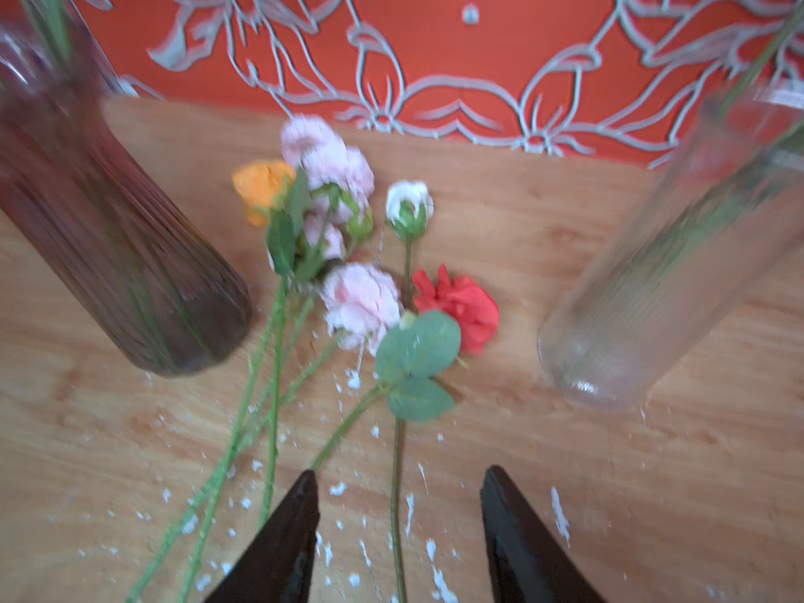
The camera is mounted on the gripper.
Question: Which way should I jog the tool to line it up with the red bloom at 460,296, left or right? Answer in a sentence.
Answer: In the photo, the red bloom at 460,296 is found to the right of the gripper.

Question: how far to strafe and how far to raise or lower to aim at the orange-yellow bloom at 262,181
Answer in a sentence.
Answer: Lining up the fingers on the orange-yellow bloom at 262,181 means moving them 5.7 inches to the left and 1.0 inches up.

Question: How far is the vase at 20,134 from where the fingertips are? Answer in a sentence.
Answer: Right now, the vase at 20,134 is 7.8 inches from the gripper tips.

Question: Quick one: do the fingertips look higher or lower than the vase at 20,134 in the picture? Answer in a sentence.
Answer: In the picture, the fingertips appear lower than the vase at 20,134.

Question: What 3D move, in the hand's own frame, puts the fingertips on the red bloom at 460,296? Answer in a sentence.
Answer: Move the gripper 1.9 inches to the right, 1.5 inches down and 7.1 inches forward.

